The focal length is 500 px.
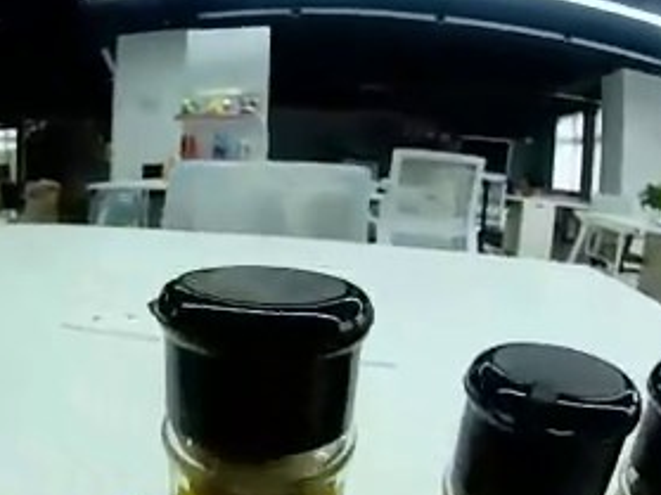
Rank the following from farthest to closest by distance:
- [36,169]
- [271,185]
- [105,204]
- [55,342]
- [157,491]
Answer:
[36,169], [105,204], [271,185], [55,342], [157,491]

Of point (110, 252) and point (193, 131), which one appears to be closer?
point (110, 252)

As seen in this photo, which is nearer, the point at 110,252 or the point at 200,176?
the point at 110,252

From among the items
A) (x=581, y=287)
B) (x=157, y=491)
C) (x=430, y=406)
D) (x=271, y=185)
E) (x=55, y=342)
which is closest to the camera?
(x=157, y=491)

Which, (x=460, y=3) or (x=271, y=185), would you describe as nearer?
(x=271, y=185)

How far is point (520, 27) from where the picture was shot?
186.10 inches

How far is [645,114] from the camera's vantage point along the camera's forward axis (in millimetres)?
5107

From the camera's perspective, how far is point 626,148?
16.935 ft

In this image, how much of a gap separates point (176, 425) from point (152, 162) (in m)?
5.48

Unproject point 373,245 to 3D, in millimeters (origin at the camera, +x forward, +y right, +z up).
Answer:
(946, 81, 5)

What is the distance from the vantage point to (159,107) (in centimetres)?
507.2

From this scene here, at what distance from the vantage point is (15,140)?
15.109 feet

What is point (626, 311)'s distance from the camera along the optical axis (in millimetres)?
599

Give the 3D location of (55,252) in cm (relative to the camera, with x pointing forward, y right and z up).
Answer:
(72.1, -44.2, -0.2)

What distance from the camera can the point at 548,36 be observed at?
15.855 feet

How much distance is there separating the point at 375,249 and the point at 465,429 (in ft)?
2.64

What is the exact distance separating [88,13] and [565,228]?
557.2 cm

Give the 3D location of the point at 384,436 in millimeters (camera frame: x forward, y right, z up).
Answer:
(272, 34, -108)

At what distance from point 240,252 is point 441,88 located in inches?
195.68

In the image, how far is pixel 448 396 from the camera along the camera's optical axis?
33.2 centimetres

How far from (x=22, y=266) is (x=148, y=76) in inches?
199.09

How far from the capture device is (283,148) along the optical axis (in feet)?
16.71

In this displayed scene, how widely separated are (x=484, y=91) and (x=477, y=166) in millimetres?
3530
